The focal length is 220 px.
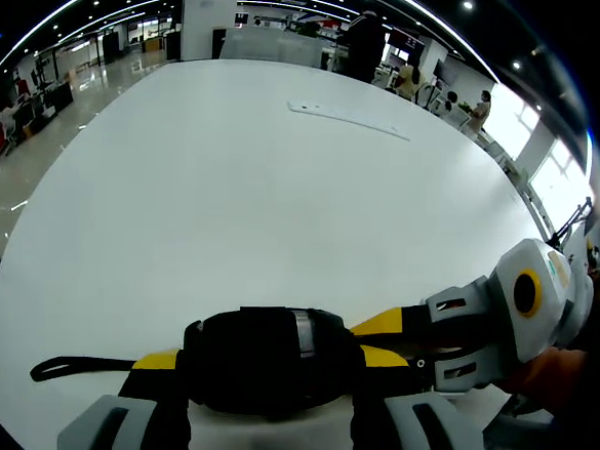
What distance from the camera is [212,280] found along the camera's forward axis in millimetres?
154

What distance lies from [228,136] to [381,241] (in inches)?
9.21

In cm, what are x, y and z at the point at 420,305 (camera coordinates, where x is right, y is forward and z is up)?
(9.6, 14.3, -6.0)

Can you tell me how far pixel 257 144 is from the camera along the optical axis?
270 millimetres

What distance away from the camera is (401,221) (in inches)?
9.36

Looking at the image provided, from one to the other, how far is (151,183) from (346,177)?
0.230 meters

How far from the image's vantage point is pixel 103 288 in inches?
4.84

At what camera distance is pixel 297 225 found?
0.665ft

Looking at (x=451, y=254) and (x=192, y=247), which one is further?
(x=451, y=254)

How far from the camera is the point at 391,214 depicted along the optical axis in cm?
24.0

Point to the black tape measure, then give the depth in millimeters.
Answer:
(271, 357), 72 millimeters

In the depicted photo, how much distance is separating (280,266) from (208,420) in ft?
0.442

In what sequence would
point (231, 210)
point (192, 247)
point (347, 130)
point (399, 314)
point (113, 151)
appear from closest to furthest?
point (399, 314) < point (192, 247) < point (231, 210) < point (113, 151) < point (347, 130)

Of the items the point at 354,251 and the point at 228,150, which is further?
the point at 228,150

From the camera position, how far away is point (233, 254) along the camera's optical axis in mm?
171

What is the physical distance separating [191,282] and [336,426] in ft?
0.522

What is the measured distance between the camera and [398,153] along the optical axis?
34.6 cm

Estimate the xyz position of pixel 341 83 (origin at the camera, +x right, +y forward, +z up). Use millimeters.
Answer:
(139, 576, 450)
